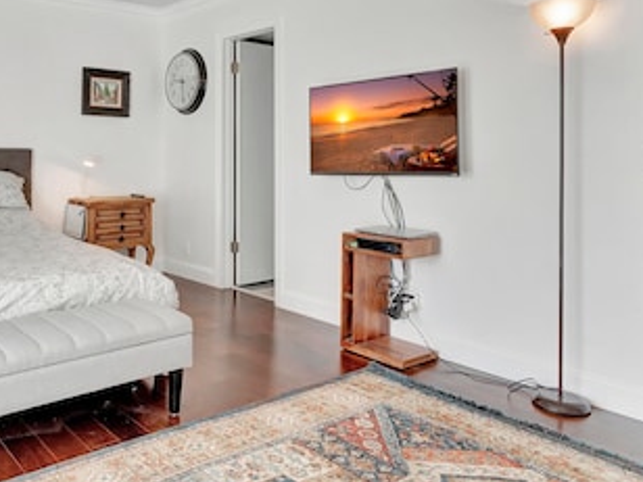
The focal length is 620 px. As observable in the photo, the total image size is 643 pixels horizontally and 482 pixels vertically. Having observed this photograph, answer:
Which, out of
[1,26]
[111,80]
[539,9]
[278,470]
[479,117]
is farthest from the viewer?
[111,80]

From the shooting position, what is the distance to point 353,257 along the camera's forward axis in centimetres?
386

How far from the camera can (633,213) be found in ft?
10.3

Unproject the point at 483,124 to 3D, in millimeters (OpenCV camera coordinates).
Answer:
(843, -651, 3558)

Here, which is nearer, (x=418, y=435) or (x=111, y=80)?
(x=418, y=435)

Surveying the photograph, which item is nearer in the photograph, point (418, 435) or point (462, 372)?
point (418, 435)

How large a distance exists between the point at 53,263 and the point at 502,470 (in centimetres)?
212

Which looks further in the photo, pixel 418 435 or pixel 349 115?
pixel 349 115

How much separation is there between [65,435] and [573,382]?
7.86 feet

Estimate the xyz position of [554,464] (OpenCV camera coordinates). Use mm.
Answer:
(822, 806, 2671)

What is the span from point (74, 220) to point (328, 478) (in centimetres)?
343

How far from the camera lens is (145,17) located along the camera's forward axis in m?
5.48

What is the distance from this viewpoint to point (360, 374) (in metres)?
3.49

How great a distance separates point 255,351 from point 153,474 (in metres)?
1.51

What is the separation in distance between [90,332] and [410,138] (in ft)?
7.20

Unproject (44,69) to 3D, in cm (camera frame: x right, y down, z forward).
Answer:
(-235, -145, 482)

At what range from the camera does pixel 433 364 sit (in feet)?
12.4

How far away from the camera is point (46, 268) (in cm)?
288

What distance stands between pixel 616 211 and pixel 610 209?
3 centimetres

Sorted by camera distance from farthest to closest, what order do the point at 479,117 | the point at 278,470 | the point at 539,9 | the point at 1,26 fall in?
1. the point at 1,26
2. the point at 479,117
3. the point at 539,9
4. the point at 278,470

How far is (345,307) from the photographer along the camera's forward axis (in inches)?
154

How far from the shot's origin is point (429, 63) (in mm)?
3745

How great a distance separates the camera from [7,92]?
461cm
